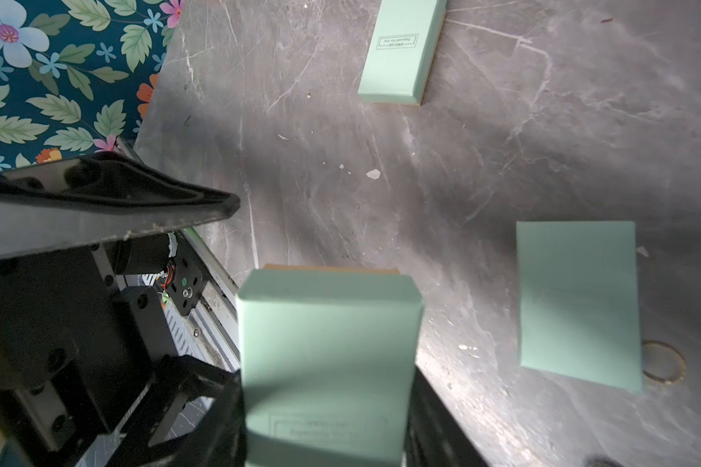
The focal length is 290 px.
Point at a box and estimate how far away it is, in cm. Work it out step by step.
Location: (329, 324)
Edges: (241, 374), (414, 374)
Span in the image = 414 - 241 = 173 px
Actual span ≈ 4.9 cm
Distance = focal length · actual span / span in the image = 290 · 4.9 / 173 = 8.2 cm
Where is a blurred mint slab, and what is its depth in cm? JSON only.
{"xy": [577, 301], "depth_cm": 15.7}
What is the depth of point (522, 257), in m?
0.17
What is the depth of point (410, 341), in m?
0.08
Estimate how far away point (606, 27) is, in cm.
18.1
